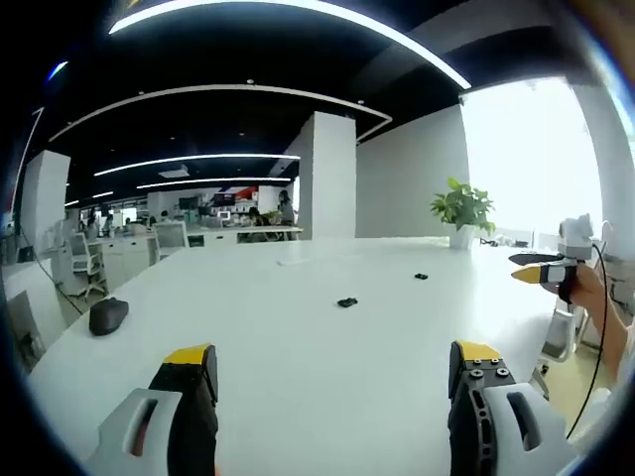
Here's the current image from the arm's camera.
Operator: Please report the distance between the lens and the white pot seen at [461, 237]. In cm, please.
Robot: Maybe 88.8 cm.
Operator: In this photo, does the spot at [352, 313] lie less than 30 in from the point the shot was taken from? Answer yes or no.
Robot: Yes
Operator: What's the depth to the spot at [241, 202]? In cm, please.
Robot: Its depth is about 502.8 cm.
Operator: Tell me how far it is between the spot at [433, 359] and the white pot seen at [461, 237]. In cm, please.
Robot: My estimate is 93.3 cm.
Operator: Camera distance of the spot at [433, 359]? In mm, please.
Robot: Estimated at 165 mm.
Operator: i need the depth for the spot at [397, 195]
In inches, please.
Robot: The camera is 125.3 in from the spot at [397, 195].
